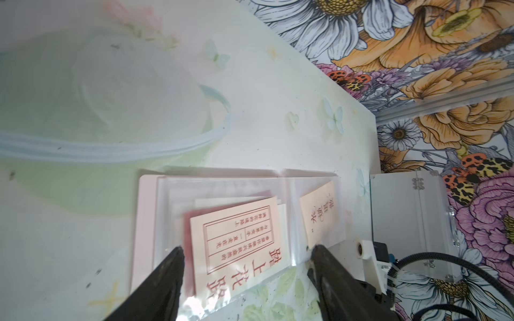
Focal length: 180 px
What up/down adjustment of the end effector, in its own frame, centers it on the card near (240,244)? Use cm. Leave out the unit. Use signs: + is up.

-12.5

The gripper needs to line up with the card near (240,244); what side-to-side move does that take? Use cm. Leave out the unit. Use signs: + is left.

+1.6

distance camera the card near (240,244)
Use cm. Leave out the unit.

24.6

